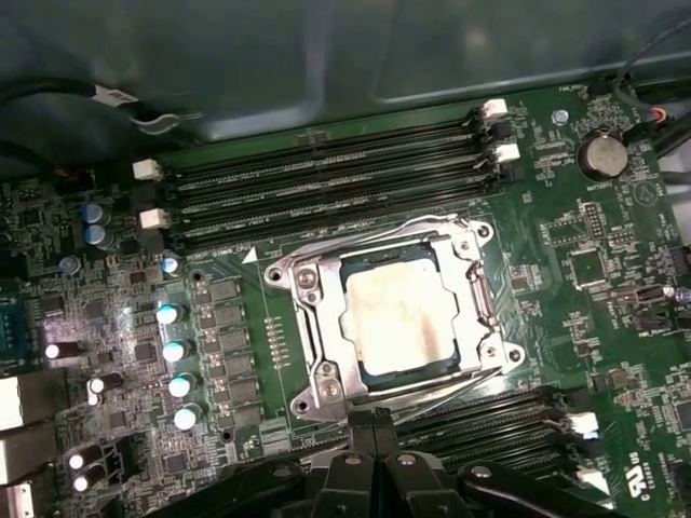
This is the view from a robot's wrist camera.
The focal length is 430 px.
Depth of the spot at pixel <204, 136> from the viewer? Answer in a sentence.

The spot at pixel <204, 136> appears at a camera distance of 186 mm.

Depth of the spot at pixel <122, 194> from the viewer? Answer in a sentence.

The spot at pixel <122, 194> appears at a camera distance of 182 mm.

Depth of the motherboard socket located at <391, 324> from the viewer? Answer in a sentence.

The motherboard socket located at <391, 324> appears at a camera distance of 177 mm.

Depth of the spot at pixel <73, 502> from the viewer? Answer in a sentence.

The spot at pixel <73, 502> appears at a camera distance of 163 mm.

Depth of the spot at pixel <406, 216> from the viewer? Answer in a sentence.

The spot at pixel <406, 216> appears at a camera distance of 189 mm.

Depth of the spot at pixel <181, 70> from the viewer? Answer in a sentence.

The spot at pixel <181, 70> appears at a camera distance of 142 mm.

